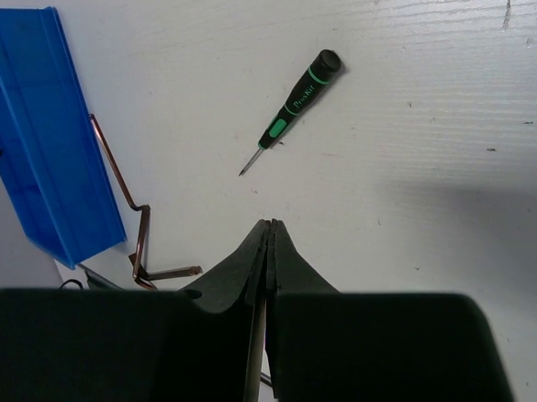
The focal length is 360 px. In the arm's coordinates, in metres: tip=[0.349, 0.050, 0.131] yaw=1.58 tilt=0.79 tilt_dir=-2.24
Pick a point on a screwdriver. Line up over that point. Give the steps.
Screwdriver: at (326, 66)
Where the gripper would land: (391, 154)
Gap right in the picture: about -0.043 m
Gap up in the picture: about 0.053 m
Picture right, in the arm's axes = (cos(yaw), sin(yaw)) = (cos(1.58), sin(1.58)) = (-0.009, 1.000)
Picture up, in the arm's axes = (-sin(yaw), cos(yaw)) = (-1.000, -0.009)
Move = gap right * picture right + gap up * picture up = -0.043 * (-0.009, 1.000) + 0.053 * (-1.000, -0.009) = (-0.053, -0.043) m
New position = tip + move = (0.349, 0.050) + (-0.053, -0.043) = (0.296, 0.007) m
Length of the move = sqrt((-0.053)^2 + (-0.043)^2) = 0.068 m
Lined up already (within 0.02 m)? 0.068 >= 0.02, so no
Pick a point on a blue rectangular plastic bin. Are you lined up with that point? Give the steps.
Blue rectangular plastic bin: at (50, 167)
Where the gripper would land: (391, 154)
Gap right in the picture: about -0.425 m
Gap up in the picture: about -0.092 m
Picture right, in the arm's axes = (cos(yaw), sin(yaw)) = (cos(1.58), sin(1.58)) = (-0.009, 1.000)
Picture up, in the arm's axes = (-sin(yaw), cos(yaw)) = (-1.000, -0.009)
Move = gap right * picture right + gap up * picture up = -0.425 * (-0.009, 1.000) + (-0.092) * (-1.000, -0.009) = (0.096, -0.424) m
New position = tip + move = (0.349, 0.050) + (0.096, -0.424) = (0.445, -0.374) m
Length of the move = sqrt(0.096^2 + (-0.424)^2) = 0.435 m
Lined up (within 0.02 m)? 0.435 >= 0.02, so no
